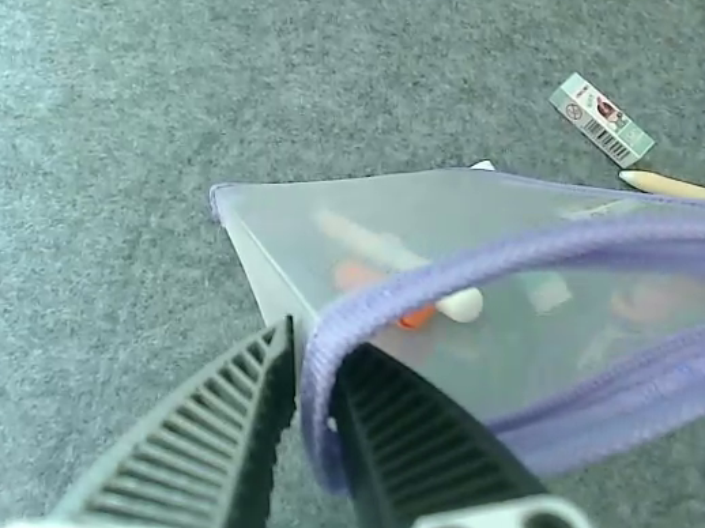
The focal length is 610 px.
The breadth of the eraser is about 2.6 cm.
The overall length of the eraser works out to 6.2 cm.
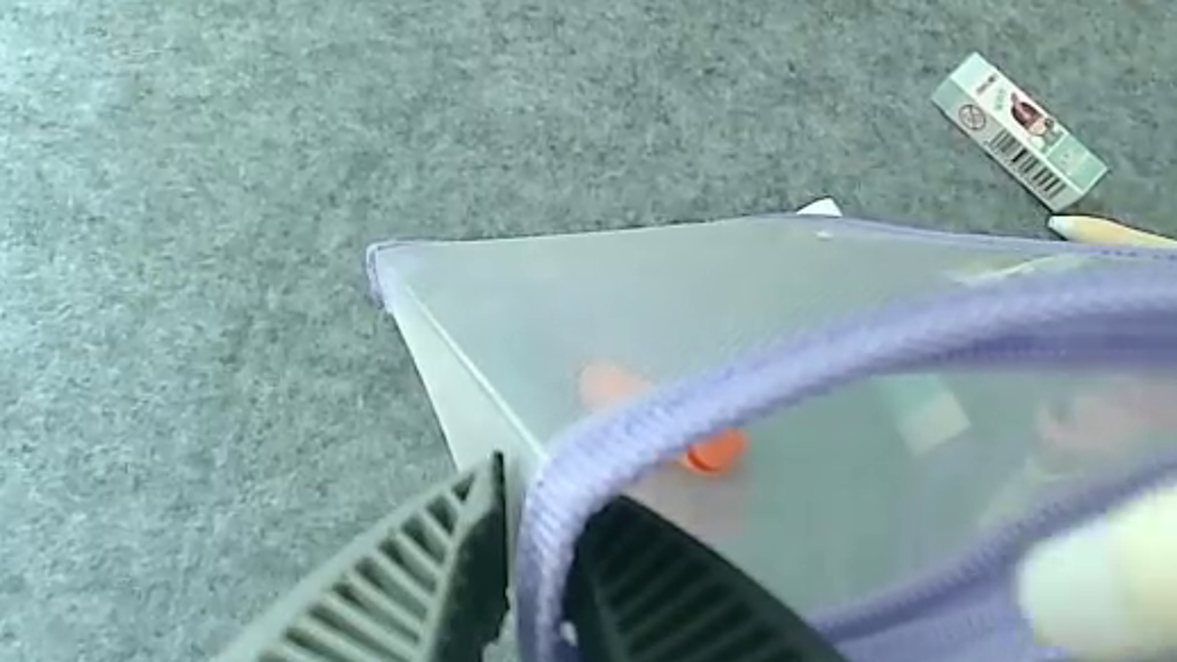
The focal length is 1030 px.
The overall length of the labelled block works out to 6.1 cm.
